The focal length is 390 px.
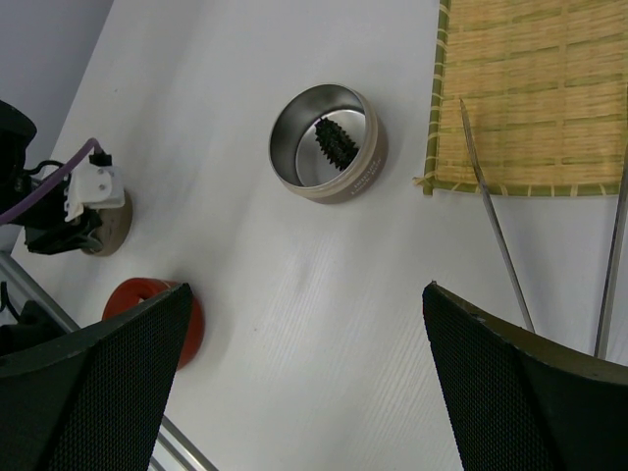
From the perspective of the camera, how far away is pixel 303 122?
1.372 feet

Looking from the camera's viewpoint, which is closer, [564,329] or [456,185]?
[564,329]

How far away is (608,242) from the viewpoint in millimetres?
286

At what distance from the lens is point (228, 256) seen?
1.535 ft

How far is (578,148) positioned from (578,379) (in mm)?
307

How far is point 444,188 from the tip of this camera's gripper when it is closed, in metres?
0.23

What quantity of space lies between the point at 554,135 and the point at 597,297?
0.436ft

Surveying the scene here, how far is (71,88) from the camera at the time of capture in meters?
0.78

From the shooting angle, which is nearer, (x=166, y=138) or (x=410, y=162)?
(x=410, y=162)

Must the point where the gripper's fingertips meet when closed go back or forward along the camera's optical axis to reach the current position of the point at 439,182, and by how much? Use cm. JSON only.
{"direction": "forward", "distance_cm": 18.8}

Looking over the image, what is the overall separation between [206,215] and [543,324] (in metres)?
0.39

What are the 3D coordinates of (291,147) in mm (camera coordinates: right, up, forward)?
(-24, 100, 423)

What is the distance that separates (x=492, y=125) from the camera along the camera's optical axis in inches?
13.32

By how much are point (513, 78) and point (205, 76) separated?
1.336 ft

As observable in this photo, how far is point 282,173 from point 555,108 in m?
0.25

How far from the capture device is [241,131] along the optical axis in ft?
1.62

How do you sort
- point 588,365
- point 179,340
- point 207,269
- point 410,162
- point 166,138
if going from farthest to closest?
point 166,138
point 207,269
point 410,162
point 179,340
point 588,365

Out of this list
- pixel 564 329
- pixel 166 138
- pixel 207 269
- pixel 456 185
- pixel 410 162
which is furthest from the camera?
pixel 166 138

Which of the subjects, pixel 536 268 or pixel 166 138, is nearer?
pixel 536 268

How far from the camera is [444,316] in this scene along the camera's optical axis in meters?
0.13

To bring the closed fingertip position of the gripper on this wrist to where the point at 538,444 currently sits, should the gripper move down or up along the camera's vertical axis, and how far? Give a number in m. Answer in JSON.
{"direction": "down", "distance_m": 0.020}

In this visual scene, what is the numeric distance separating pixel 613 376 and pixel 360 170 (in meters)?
0.30

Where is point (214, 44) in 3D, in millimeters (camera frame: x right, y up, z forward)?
(-145, 282, 555)

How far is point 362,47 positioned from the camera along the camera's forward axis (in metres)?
0.43

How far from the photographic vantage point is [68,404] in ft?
0.24

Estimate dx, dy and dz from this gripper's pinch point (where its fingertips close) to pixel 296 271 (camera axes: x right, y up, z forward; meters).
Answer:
(-0.015, -0.015, 0.267)

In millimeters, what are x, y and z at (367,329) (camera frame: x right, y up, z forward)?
(51, -86, 366)
